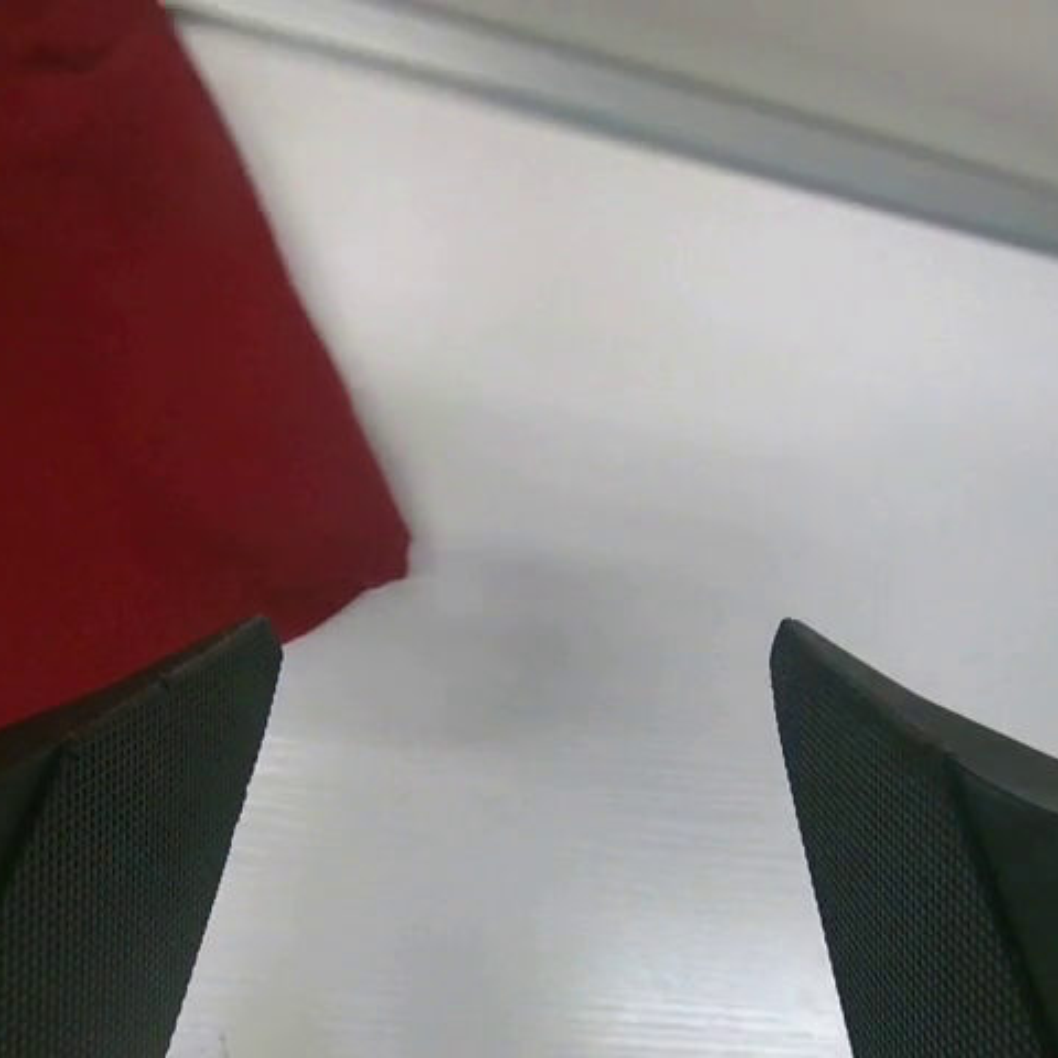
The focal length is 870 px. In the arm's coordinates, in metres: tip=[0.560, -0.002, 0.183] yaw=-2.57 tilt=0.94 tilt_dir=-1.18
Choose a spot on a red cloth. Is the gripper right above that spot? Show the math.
Red cloth: at (109, 461)
Going straight down, the gripper lands at: (427, 596)
Gap right in the image: about -0.109 m
Gap up in the image: about 0.046 m
Image right, in the arm's axes = (cos(yaw), sin(yaw)) = (cos(-2.57), sin(-2.57)) = (-0.841, -0.541)
Image up, in the arm's axes = (-sin(yaw), cos(yaw)) = (0.541, -0.841)
Move = gap right * image right + gap up * image up = -0.109 * (-0.841, -0.541) + 0.046 * (0.541, -0.841) = (0.117, 0.020) m
Target = tip + move = (0.560, -0.002) + (0.117, 0.020) = (0.677, 0.018) m
Length of the move = sqrt(0.117^2 + 0.020^2) = 0.119 m
Lined up (within 0.02 m)? 0.119 >= 0.02, so no
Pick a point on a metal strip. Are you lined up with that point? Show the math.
Metal strip: at (677, 115)
Going straight down, the gripper lands at: (427, 596)
Gap right in the image: about 0.096 m
Gap up in the image: about 0.192 m
Image right, in the arm's axes = (cos(yaw), sin(yaw)) = (cos(-2.57), sin(-2.57)) = (-0.841, -0.541)
Image up, in the arm's axes = (-sin(yaw), cos(yaw)) = (0.541, -0.841)
Move = gap right * image right + gap up * image up = 0.096 * (-0.841, -0.541) + 0.192 * (0.541, -0.841) = (0.023, -0.213) m
Target = tip + move = (0.560, -0.002) + (0.023, -0.213) = (0.583, -0.215) m
Length of the move = sqrt(0.023^2 + (-0.213)^2) = 0.214 m
Lined up (within 0.02 m)? 0.214 >= 0.02, so no
